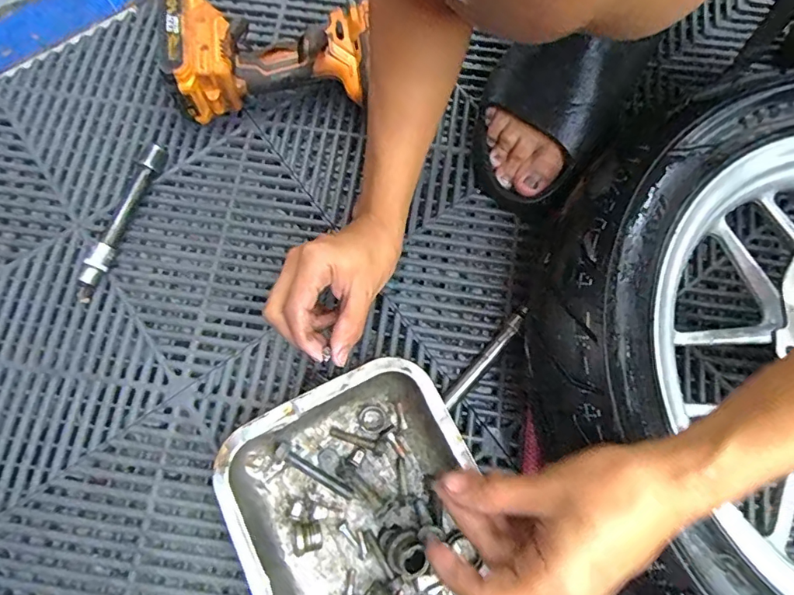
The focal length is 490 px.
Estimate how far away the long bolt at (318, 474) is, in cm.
41.0
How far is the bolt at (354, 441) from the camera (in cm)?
41.9
